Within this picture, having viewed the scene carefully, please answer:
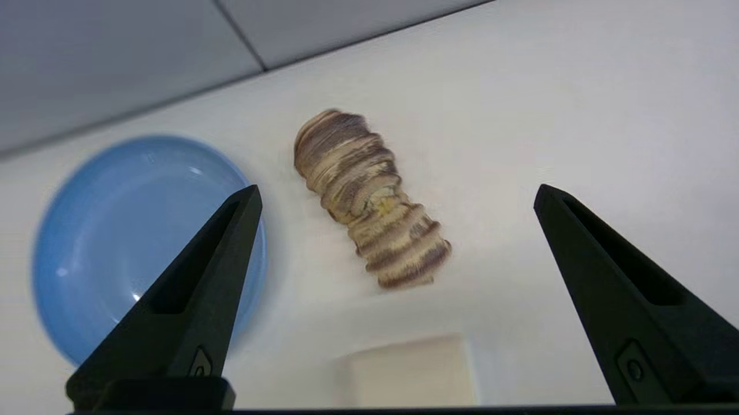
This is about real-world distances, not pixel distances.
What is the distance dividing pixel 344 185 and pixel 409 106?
0.104 meters

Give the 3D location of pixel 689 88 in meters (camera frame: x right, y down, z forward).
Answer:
(0.260, -0.103, 0.306)

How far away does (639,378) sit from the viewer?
0.075 m

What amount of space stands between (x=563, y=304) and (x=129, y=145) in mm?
385

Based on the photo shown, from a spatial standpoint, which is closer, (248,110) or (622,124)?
(622,124)

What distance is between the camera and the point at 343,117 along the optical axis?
0.298 meters

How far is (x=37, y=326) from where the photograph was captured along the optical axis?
33.2cm

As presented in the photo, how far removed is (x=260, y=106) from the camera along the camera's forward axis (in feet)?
1.134

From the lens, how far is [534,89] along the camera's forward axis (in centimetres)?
32.0

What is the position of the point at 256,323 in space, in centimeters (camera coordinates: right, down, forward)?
(-10.0, 9.3, 31.1)

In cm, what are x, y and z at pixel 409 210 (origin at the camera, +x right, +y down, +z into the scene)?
(2.5, -0.1, 27.2)

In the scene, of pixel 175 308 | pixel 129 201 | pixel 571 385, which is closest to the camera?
pixel 175 308

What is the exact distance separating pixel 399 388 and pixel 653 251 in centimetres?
22.2

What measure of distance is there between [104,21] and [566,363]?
414 millimetres

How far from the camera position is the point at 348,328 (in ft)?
0.993

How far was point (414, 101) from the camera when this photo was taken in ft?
1.083

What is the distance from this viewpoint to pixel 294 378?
0.987ft

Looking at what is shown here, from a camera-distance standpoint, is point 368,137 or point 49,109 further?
point 49,109

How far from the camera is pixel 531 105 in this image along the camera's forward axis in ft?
1.044

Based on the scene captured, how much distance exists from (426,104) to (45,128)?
354 millimetres

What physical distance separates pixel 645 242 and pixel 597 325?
0.836 feet

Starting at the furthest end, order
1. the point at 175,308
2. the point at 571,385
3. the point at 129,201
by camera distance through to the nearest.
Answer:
the point at 129,201, the point at 571,385, the point at 175,308

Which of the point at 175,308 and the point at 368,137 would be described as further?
the point at 368,137
